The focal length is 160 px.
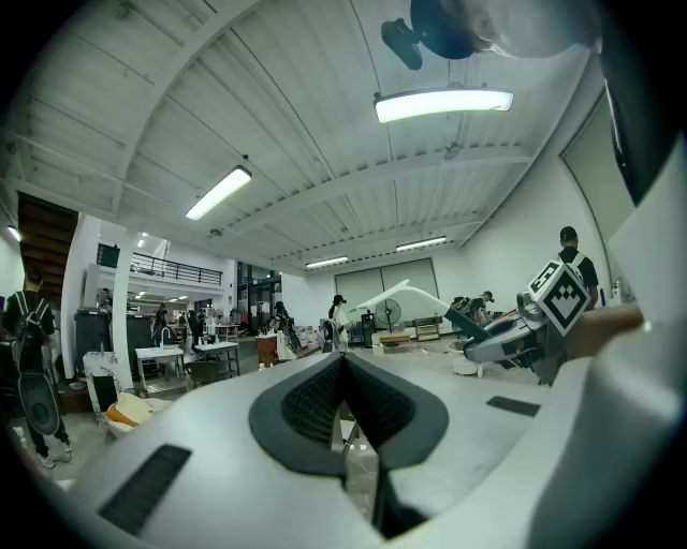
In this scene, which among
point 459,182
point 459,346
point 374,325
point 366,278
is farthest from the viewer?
point 366,278

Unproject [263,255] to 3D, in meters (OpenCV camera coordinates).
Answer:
(-2.242, -0.520, 4.283)

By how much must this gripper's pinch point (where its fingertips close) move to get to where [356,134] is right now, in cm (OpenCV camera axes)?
(13.1, -147.4, 123.3)

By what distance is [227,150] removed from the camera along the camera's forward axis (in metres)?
1.229

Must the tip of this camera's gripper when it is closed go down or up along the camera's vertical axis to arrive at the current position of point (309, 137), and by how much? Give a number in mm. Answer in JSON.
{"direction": "up", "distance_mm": 1421}

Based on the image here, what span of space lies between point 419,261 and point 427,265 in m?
0.322

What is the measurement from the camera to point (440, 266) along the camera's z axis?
4.899 meters

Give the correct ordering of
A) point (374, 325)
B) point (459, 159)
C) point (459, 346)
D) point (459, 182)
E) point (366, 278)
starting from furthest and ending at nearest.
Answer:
point (366, 278) → point (374, 325) → point (459, 346) → point (459, 182) → point (459, 159)

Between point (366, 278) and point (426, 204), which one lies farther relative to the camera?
point (366, 278)

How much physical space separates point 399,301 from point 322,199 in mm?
4304

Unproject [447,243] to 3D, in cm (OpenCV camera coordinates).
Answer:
(349.7, -102.2, 488.2)

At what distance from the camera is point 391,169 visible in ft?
5.644

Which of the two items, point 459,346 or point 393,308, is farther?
point 393,308

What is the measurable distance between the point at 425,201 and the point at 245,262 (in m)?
4.276

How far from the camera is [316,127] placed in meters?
1.216

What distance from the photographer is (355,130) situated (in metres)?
1.293

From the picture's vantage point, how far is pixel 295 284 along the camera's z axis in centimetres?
617.2

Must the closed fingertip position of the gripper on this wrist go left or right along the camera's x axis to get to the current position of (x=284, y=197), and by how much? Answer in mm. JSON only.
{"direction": "left", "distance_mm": 863}

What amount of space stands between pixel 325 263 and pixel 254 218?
7.851ft

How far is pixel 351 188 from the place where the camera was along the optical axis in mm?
1914

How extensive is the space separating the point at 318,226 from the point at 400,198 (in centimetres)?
166.2

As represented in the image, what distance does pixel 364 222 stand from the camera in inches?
126.94

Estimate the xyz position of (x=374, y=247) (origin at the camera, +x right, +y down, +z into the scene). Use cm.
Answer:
(90.2, -79.3, 465.9)

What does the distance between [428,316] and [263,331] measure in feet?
16.576

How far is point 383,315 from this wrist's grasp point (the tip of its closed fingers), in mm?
5275

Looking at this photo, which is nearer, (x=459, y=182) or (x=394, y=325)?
(x=459, y=182)

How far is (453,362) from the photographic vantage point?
2.236 metres
